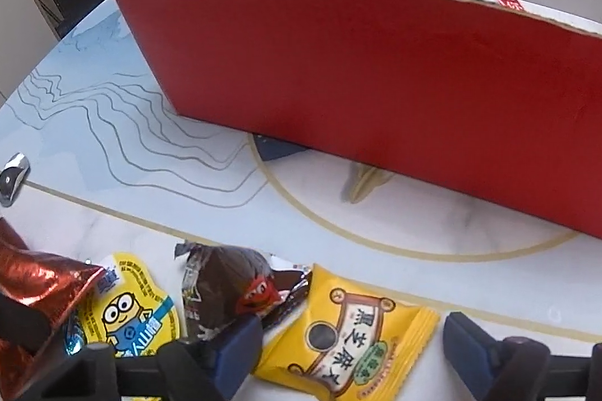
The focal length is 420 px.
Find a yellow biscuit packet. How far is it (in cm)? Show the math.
Pixel: (353, 346)
Edges: (296, 319), (403, 381)
Apparent size = √((403 - 296)² + (381 - 319)²) = 124 px
True size ≈ 4.5 cm
Distance = focal length · true size / apparent size = 420 · 4.5 / 124 = 15.2 cm
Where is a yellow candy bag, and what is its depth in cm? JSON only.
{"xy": [125, 311], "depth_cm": 17.1}
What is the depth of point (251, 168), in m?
0.22
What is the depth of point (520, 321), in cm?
16.4
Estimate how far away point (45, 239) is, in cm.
21.4
